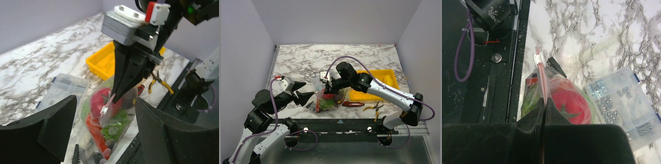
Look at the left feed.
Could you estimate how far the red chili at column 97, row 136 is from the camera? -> 33.5cm.
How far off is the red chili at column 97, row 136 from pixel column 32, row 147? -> 29.0cm.
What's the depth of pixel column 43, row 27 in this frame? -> 74.0cm.
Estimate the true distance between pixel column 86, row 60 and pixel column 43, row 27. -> 36.8cm.
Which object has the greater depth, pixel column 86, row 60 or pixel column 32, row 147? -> Pixel column 86, row 60.
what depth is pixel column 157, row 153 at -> 6.4cm.
